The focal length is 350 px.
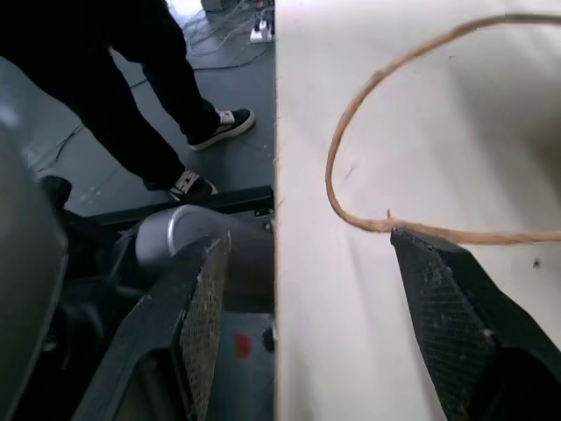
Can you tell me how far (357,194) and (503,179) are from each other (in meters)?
0.077

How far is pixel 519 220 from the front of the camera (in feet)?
0.547

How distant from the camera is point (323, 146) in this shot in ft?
0.710

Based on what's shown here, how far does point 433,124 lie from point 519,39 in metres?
0.099

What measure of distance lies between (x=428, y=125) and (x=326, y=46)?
0.116 meters

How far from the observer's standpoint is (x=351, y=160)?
0.206 meters

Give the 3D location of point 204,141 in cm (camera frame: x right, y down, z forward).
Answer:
(-25.9, -24.4, 125.4)

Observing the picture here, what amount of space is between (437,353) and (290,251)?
111mm

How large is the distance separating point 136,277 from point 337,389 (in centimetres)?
22.4

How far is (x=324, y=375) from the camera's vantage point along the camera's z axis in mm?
148

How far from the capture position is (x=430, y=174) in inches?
7.51

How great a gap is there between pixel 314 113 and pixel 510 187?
0.124 meters

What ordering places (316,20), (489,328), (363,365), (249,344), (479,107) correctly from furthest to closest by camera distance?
(249,344), (316,20), (479,107), (363,365), (489,328)

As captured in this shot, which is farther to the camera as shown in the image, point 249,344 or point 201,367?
point 249,344

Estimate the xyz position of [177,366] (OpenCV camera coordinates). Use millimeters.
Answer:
(-17, 28, 61)

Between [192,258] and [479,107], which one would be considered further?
[479,107]

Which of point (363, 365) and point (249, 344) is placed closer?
point (363, 365)

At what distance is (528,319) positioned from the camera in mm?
61

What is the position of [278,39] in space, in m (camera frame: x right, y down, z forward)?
(0.002, -0.146, 0.296)

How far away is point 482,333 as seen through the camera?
61 millimetres

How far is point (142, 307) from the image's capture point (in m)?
0.068

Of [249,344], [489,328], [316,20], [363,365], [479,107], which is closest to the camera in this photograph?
[489,328]

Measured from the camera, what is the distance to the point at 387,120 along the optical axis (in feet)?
0.712
